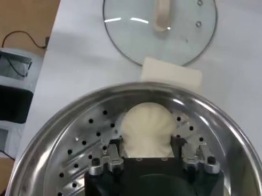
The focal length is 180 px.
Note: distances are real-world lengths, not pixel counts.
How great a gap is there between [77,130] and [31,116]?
231 mm

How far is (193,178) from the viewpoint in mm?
139

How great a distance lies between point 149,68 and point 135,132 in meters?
0.09

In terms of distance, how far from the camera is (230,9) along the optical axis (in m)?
0.43

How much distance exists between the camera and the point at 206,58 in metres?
0.42

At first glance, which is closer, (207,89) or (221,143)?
(221,143)

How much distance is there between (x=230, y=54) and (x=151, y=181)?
41.0cm

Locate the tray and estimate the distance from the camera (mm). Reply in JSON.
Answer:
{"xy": [82, 154], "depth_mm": 267}

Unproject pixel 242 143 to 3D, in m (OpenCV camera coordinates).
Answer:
(0.133, 0.054, 0.201)

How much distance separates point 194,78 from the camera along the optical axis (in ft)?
0.73

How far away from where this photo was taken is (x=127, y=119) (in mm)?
235

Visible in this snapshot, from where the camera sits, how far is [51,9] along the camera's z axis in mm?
1203

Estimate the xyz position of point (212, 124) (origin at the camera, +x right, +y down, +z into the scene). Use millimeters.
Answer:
(107, 34, 224)

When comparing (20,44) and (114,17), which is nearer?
(114,17)

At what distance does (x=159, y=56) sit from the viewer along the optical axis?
0.42m

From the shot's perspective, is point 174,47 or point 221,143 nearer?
point 221,143

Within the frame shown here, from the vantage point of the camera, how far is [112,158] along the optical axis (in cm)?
15.9

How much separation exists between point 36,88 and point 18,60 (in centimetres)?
71.3
